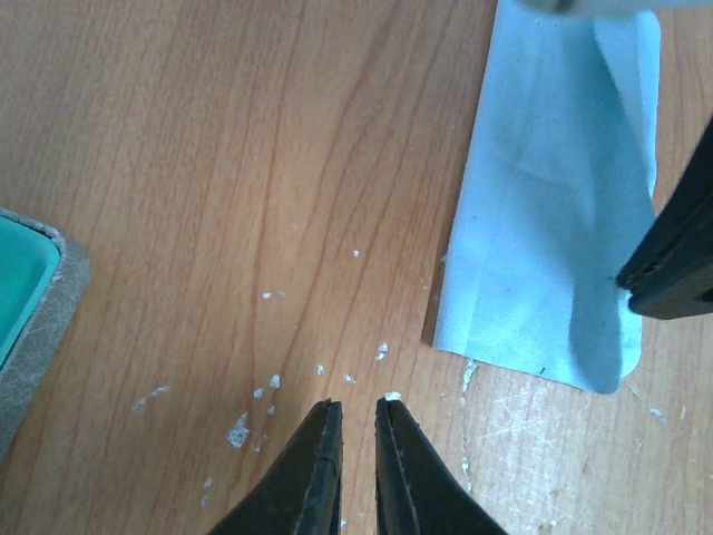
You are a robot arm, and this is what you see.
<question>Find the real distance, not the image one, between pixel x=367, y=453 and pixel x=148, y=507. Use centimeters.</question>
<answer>About 5.9 cm</answer>
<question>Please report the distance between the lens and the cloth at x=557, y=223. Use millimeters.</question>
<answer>About 139 mm</answer>
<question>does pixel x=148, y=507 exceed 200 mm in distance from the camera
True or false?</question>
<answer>False</answer>
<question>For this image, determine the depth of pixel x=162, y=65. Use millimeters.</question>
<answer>About 130 mm</answer>
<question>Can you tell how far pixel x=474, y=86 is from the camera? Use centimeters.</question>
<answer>About 14.3 cm</answer>
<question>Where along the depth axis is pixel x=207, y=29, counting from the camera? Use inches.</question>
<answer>About 5.2 in</answer>
